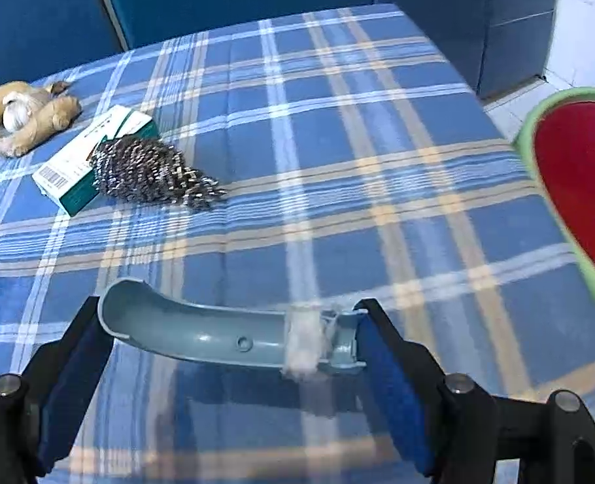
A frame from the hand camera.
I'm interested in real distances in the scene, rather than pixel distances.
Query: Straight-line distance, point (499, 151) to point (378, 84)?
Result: About 0.107 meters
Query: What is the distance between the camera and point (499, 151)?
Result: About 0.230 meters
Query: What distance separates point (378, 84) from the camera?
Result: About 0.284 meters
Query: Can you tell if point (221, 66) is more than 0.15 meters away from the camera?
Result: Yes
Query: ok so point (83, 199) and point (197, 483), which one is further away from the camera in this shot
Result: Point (83, 199)
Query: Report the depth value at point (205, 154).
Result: About 0.258 meters
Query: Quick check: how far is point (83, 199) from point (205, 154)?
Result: About 0.089 meters
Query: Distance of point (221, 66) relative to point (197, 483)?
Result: About 0.318 meters
